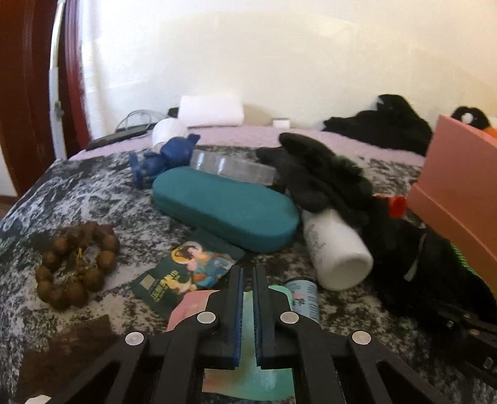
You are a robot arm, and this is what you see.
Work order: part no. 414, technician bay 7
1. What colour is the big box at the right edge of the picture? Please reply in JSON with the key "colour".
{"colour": "pink"}
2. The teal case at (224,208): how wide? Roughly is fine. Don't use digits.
six centimetres
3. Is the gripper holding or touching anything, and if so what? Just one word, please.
Unclear
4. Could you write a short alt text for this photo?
A black gripper reaches over a cluttered surface with a patterned black and white covering.
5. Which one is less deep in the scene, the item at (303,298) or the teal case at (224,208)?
the item at (303,298)
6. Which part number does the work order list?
The work order lists part number 414.
